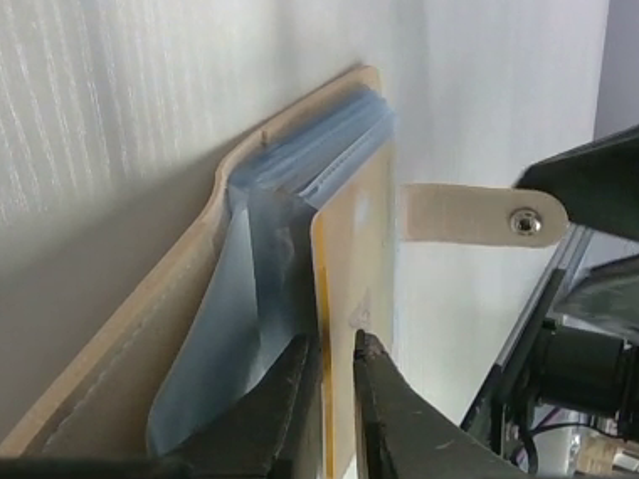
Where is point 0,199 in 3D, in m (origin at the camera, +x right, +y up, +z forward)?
(-0.047, 0.006, 0.098)

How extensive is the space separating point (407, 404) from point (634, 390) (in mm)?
408

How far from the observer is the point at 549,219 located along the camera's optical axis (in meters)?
0.205

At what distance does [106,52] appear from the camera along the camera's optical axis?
0.367 feet

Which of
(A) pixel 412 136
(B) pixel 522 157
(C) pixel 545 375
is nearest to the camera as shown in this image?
(A) pixel 412 136

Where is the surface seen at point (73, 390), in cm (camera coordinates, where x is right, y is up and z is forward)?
(-4.2, -2.6, 11.1)

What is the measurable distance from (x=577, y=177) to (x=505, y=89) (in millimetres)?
127

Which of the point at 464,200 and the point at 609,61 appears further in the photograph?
the point at 609,61

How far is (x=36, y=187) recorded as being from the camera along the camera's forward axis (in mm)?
103

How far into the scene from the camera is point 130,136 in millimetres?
119

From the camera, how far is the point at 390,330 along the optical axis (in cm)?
22.3

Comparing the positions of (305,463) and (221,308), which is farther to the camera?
(221,308)

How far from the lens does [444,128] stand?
0.871 ft

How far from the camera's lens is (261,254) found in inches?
5.51

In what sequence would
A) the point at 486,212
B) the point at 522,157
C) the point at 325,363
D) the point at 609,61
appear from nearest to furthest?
the point at 325,363 → the point at 486,212 → the point at 522,157 → the point at 609,61

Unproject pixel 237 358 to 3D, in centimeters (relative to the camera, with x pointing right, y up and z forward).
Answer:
(-1.7, -2.5, 13.6)

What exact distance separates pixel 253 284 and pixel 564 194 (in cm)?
13.4

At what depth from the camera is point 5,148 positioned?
0.321 ft

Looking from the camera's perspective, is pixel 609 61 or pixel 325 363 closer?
pixel 325 363

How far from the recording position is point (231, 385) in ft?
0.444

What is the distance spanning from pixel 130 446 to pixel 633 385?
418 mm

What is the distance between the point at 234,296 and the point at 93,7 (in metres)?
0.059

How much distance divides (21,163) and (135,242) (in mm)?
29
